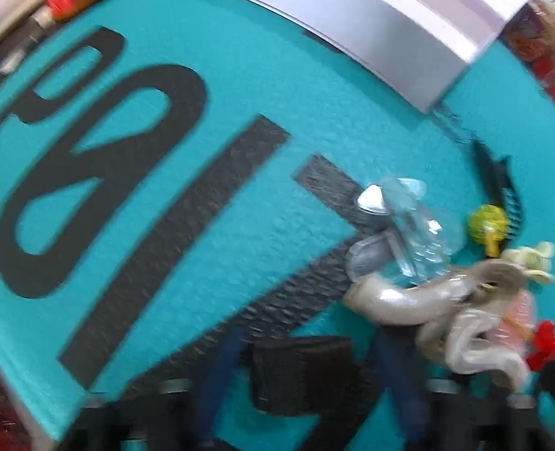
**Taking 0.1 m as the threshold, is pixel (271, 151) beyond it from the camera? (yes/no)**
yes

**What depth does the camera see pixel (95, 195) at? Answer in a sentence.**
It's about 0.126 m away.

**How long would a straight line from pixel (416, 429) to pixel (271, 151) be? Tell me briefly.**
0.137 m

